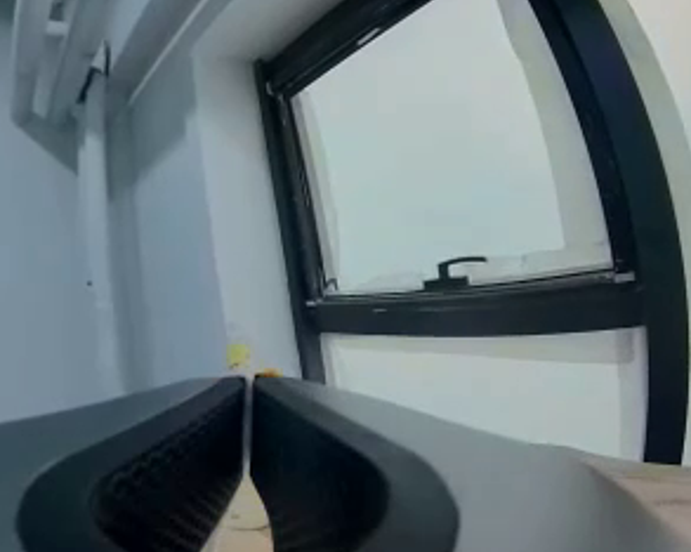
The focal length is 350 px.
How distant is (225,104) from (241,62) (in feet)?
0.678

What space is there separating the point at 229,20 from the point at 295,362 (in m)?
1.056

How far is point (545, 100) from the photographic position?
0.670m

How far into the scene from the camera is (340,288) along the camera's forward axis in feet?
3.738

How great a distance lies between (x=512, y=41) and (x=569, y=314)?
0.570 m

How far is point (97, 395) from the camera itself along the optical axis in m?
1.503

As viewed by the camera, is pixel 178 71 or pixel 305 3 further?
pixel 178 71

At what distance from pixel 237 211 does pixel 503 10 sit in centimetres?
85.3

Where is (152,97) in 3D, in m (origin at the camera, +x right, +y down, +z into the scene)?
(-0.750, -0.700, 1.144)

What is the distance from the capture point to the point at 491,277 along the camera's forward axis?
0.840m

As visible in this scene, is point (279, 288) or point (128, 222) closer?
point (279, 288)

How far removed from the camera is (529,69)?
66.9 cm

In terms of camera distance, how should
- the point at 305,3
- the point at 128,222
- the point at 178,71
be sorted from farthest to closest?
the point at 128,222 → the point at 178,71 → the point at 305,3

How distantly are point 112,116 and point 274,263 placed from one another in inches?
44.67

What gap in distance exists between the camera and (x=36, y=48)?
2.603 ft

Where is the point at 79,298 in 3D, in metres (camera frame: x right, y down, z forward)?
(-1.288, 0.165, 1.452)

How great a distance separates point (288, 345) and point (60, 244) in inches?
50.81

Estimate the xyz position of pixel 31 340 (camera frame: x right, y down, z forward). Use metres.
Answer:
(-1.424, 0.382, 1.274)

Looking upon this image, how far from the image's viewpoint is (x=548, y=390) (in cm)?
77.2

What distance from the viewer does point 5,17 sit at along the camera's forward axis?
1.049m

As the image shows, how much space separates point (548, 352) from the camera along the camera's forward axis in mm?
760

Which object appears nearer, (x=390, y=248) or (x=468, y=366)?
(x=468, y=366)

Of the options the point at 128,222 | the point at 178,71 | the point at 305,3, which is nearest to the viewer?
the point at 305,3
